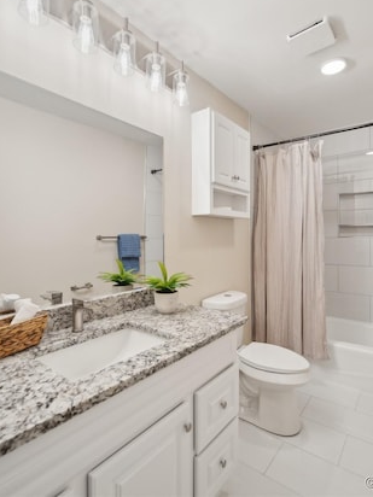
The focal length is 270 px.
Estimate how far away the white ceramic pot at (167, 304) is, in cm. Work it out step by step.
Edge pixels: (154, 302), (179, 302)
Real size ≈ 12.6 cm
Size in pixels = 179 - 154 = 25 px
Distance from the camera = focal length × real size / size in pixels = 270 × 12.6 / 25 = 136.1 cm
